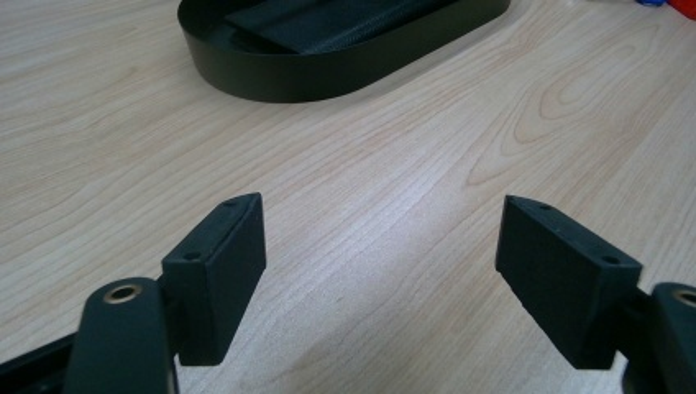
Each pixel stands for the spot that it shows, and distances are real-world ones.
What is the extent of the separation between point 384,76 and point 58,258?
198mm

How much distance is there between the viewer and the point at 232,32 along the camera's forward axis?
10.59 inches

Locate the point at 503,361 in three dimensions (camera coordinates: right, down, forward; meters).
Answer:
(0.053, 0.056, 0.120)

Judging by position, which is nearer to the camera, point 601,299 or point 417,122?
point 601,299

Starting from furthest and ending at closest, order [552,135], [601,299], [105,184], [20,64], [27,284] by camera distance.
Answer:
[20,64] → [552,135] → [105,184] → [27,284] → [601,299]

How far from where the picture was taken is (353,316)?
131mm

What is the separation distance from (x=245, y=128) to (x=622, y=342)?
0.185 m

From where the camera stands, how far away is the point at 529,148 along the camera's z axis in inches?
7.46

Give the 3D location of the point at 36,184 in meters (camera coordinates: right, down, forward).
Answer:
(-0.153, -0.006, 0.173)

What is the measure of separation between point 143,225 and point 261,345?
79mm

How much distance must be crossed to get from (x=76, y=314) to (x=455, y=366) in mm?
138

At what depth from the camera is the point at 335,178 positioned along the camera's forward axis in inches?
6.93

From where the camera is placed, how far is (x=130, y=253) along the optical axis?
0.148m

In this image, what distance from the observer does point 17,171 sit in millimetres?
179

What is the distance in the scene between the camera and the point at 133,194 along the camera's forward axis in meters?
0.169

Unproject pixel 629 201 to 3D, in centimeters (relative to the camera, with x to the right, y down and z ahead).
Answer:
(13.2, 0.2, 16.6)

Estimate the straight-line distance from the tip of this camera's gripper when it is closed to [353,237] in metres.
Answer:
0.042

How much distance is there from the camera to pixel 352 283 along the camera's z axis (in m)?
0.139

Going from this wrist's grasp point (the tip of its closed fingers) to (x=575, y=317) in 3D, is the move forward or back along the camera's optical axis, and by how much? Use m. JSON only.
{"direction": "back", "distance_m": 0.043}

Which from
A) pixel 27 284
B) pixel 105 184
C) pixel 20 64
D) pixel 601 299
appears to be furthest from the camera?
pixel 20 64

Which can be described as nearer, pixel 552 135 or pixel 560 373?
pixel 560 373

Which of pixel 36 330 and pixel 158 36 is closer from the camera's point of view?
pixel 36 330

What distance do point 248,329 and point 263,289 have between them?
0.61 inches

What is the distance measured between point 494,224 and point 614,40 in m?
0.218

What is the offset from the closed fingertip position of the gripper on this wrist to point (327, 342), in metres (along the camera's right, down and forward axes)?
(-0.017, 0.043, 0.011)

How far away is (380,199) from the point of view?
167 millimetres

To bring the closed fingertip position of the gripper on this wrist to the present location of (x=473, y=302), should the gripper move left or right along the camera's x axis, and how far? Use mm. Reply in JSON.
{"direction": "right", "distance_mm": 38}
